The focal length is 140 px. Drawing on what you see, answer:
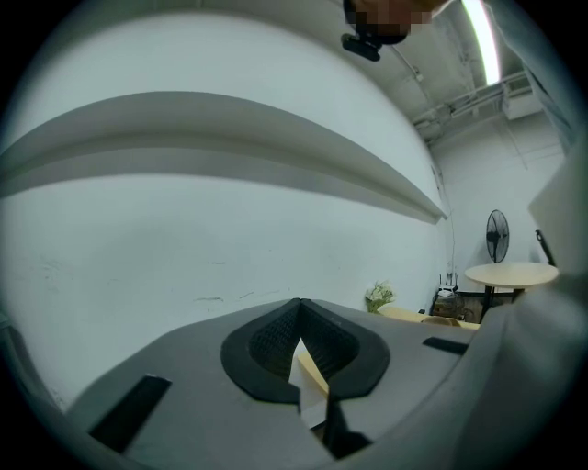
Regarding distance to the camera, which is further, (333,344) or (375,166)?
(375,166)

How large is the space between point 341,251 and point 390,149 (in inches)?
23.92

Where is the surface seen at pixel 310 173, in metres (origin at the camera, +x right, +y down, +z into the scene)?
(0.062, -0.237, 0.507)

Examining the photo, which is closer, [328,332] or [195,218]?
[328,332]

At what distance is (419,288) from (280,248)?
4.706 feet

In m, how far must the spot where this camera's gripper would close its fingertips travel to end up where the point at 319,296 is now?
0.409

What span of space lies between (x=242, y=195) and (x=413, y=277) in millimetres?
1361

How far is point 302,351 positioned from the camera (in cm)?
40.8

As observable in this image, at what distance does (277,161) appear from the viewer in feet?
1.454

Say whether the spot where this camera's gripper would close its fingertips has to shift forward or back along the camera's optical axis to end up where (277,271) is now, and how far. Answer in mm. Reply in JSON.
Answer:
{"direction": "forward", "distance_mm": 302}

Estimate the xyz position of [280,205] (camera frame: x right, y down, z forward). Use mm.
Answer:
(-45, -93, 437)

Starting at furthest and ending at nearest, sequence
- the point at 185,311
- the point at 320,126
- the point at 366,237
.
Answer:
the point at 366,237
the point at 320,126
the point at 185,311

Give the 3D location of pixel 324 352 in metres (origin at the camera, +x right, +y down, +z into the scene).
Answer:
(0.020, 0.079, 0.075)

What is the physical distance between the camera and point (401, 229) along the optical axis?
844 millimetres

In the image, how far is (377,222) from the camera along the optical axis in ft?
2.266

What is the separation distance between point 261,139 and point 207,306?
1.721 ft

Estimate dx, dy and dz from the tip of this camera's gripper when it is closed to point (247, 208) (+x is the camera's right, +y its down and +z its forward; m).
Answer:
(-0.145, -0.127, 0.277)

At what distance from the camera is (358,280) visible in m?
0.577

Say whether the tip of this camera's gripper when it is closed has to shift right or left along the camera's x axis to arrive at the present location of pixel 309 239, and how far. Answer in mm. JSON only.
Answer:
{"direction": "right", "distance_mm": 42}

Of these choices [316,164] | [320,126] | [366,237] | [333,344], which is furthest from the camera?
[366,237]

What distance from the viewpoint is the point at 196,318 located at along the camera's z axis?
0.289 metres

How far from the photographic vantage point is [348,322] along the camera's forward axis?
0.070 metres

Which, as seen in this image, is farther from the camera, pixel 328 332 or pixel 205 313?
pixel 205 313

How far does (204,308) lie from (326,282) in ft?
1.331

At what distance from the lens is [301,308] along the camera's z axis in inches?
3.84

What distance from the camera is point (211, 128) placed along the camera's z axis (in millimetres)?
309

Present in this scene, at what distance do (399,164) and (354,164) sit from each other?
321mm
